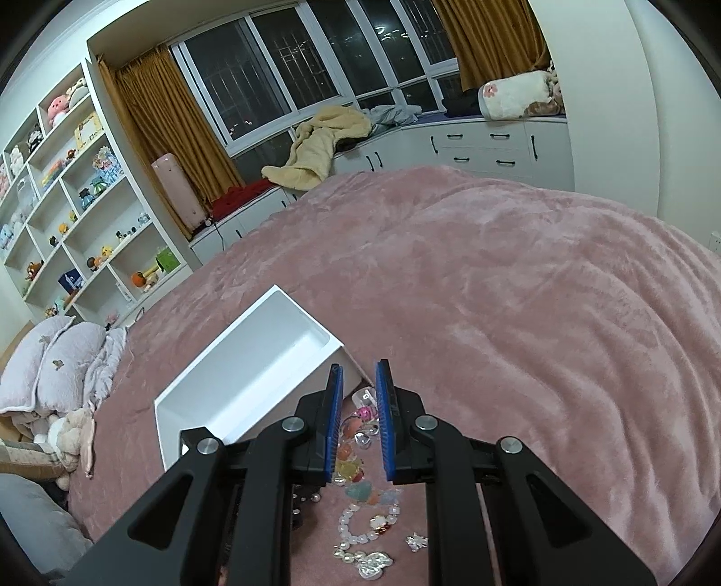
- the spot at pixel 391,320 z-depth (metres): 0.41
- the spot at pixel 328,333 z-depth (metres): 0.30
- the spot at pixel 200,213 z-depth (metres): 1.61
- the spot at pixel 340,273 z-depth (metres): 0.54
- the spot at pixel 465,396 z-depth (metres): 0.28
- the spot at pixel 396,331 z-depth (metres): 0.40
